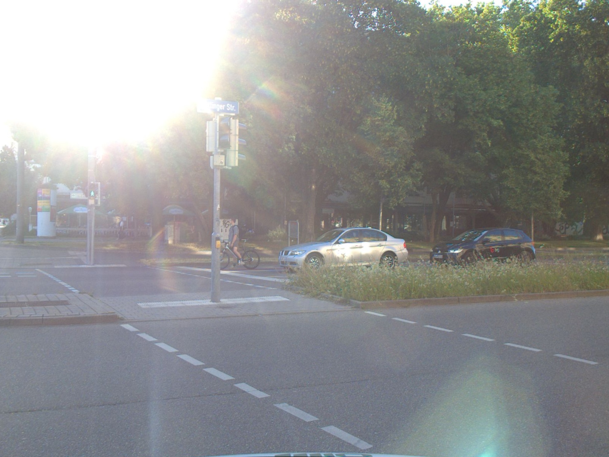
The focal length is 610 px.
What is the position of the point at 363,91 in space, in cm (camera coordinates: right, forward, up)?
(300, 3137, 663)

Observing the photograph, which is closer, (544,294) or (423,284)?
(423,284)

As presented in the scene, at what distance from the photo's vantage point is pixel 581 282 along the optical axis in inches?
524

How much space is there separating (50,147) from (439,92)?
20853 mm

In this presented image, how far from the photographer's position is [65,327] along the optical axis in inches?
328

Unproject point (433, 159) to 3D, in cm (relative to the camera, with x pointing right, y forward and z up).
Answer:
(713, 3405, 363)

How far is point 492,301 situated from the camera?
11.6 m

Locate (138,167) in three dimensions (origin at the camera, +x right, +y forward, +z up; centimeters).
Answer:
(-789, 2910, 278)

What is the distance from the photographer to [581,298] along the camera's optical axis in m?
12.2

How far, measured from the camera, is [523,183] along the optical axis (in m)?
35.2

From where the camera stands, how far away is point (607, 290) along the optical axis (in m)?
13.0

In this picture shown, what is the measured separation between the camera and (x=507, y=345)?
7.81 m

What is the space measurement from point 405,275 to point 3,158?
60888 millimetres

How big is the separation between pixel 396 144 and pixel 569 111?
62.0ft

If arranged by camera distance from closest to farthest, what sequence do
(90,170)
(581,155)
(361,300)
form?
(361,300)
(90,170)
(581,155)

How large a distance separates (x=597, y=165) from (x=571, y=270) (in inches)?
1293

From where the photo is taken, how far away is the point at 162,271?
2063 centimetres

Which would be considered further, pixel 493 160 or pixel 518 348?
pixel 493 160

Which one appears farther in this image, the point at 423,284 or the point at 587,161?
the point at 587,161

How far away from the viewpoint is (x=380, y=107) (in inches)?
1177

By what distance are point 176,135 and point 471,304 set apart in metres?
19.7

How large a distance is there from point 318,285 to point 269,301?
143 centimetres

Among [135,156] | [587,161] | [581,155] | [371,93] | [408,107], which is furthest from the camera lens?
[581,155]
